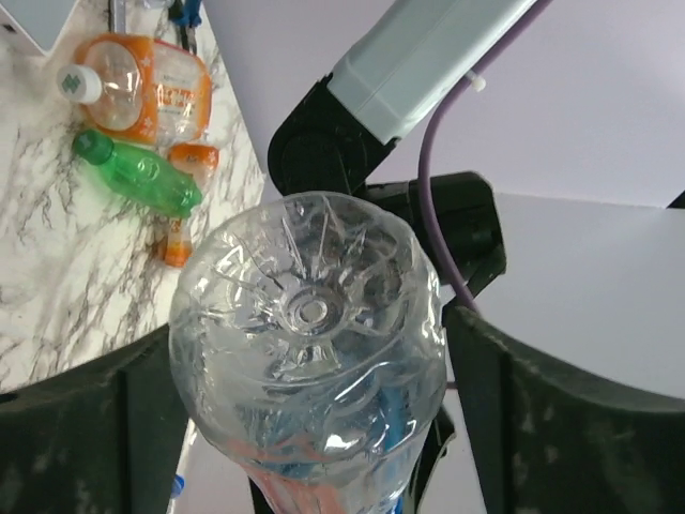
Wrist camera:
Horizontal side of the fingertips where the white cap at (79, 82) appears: left
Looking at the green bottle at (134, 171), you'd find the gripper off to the right in this shot.
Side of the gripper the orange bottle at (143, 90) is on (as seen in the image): left
